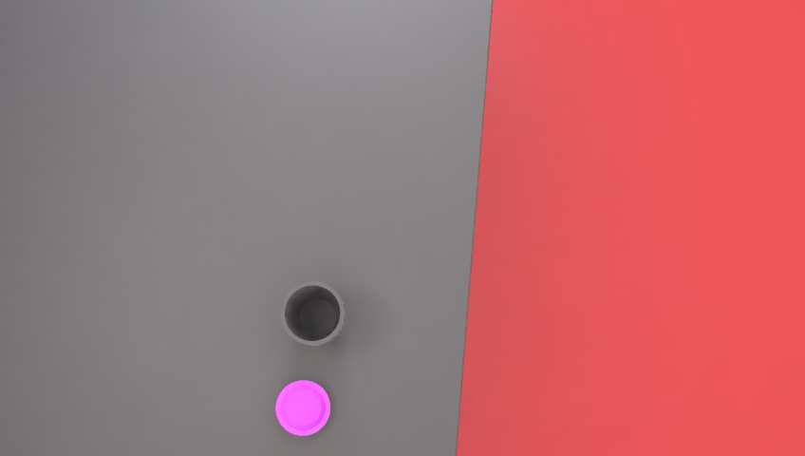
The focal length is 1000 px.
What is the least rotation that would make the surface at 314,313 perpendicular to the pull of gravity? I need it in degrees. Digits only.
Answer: 0
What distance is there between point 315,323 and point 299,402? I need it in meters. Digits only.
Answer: 0.081
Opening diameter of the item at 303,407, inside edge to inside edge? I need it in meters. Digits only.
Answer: 0.045
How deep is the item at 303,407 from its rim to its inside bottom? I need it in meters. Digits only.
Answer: 0.008
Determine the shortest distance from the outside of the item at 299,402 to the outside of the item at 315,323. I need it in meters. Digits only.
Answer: 0.039
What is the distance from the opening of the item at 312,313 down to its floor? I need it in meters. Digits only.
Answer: 0.068
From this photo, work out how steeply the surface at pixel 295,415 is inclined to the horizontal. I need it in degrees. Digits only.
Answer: 1
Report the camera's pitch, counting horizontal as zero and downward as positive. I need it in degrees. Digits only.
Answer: 81
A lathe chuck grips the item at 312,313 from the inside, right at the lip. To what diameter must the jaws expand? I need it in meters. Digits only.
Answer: 0.053
